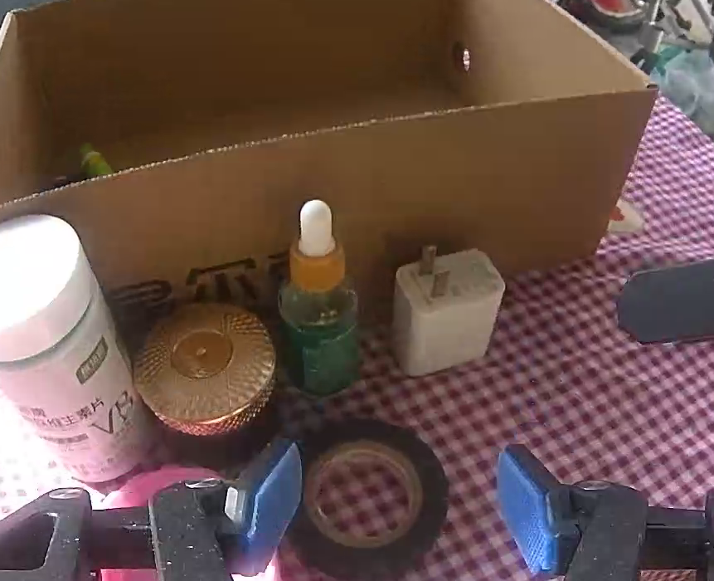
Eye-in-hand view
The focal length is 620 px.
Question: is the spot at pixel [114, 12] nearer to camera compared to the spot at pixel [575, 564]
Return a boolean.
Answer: False

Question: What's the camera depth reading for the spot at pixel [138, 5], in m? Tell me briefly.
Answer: Approximately 0.334 metres.

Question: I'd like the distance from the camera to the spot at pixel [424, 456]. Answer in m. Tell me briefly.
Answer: 0.228 metres, roughly.

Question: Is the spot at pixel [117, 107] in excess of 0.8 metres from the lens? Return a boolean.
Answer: False

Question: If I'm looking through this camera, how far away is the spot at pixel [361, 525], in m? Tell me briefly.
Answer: 0.215 metres from the camera.

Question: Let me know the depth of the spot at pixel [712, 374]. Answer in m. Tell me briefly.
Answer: Estimated at 0.268 metres.

